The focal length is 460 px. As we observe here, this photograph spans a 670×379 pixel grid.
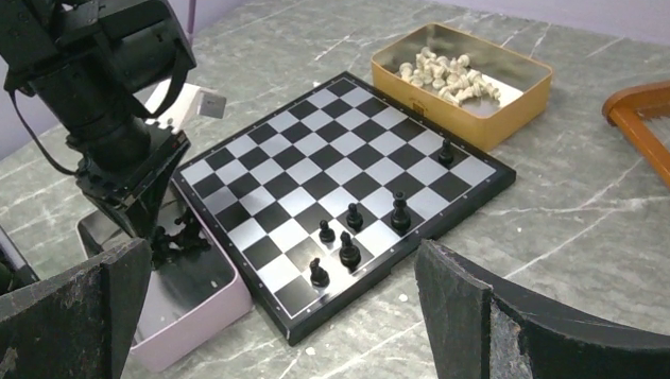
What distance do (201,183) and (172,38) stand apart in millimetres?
215

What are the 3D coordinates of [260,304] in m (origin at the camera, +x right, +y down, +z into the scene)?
(-0.070, 0.108, 0.427)

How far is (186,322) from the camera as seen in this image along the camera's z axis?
0.380 metres

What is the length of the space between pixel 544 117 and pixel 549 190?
11.3 centimetres

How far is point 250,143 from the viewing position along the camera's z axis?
0.570 metres

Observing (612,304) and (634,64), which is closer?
(612,304)

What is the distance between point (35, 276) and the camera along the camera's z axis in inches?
19.50

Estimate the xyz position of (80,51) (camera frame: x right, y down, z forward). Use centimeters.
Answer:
(-19.0, -10.3, 32.9)

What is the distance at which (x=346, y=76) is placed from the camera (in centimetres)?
63.9

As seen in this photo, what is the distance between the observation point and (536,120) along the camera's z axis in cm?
54.3

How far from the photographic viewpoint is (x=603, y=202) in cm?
45.5

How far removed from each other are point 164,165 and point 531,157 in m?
0.379

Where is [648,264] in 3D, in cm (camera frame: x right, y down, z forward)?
(26.2, 6.3, 40.4)

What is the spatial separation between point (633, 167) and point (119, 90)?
1.602 feet

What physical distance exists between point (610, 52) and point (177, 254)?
58.4 centimetres

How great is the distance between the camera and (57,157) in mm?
648

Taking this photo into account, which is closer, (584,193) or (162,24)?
(162,24)

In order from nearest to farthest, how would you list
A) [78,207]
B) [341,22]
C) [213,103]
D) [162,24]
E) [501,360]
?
[501,360]
[162,24]
[213,103]
[78,207]
[341,22]

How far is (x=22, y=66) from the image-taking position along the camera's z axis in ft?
1.020

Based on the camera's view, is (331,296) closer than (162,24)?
No

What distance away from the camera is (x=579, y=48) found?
0.626 metres

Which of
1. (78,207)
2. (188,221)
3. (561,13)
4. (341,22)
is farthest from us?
(341,22)

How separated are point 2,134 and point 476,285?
799mm
